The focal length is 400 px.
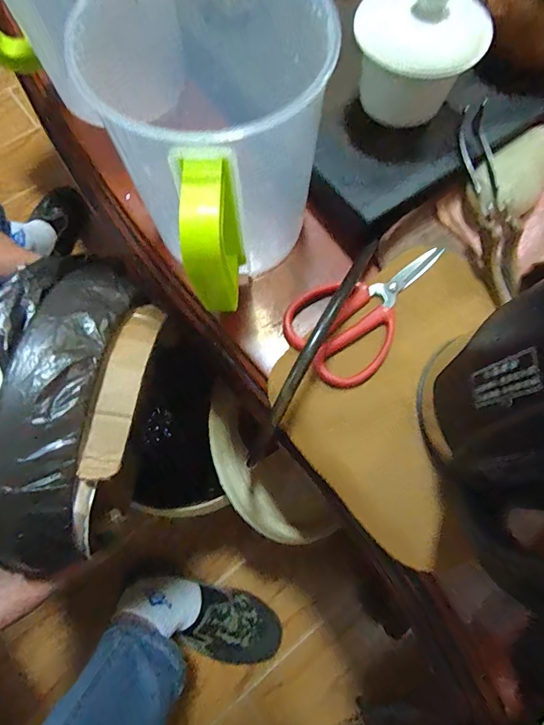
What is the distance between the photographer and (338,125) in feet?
1.052

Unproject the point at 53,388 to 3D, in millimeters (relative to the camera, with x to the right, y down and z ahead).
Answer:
(-137, 17, 249)

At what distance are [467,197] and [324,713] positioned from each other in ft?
2.399

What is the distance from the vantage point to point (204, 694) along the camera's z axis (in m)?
0.597

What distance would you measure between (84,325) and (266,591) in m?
0.565

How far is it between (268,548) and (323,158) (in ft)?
1.988

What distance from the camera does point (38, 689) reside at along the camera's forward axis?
0.587 meters

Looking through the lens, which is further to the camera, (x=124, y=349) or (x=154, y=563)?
(x=154, y=563)

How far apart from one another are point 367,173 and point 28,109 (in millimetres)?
1053

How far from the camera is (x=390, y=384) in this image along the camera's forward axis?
0.289 m

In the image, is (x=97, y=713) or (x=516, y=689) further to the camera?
(x=97, y=713)

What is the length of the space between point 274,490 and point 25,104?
110.2 centimetres

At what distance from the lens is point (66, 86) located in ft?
1.091

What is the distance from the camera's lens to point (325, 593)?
64.3cm

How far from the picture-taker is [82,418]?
0.254m

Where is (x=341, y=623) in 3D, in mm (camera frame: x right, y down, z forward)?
(112, 419, 638)

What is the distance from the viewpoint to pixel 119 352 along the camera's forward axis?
0.935 feet

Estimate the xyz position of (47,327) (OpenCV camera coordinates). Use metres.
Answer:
(-0.147, -0.023, 0.260)

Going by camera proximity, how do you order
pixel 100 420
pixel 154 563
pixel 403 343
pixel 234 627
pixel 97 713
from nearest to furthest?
1. pixel 100 420
2. pixel 403 343
3. pixel 97 713
4. pixel 234 627
5. pixel 154 563

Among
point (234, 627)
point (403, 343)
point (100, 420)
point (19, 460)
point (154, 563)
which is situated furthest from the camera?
point (154, 563)

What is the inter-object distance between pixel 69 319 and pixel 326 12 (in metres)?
0.231

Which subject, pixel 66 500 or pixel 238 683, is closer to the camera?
pixel 66 500

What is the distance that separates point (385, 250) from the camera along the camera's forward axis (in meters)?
0.316
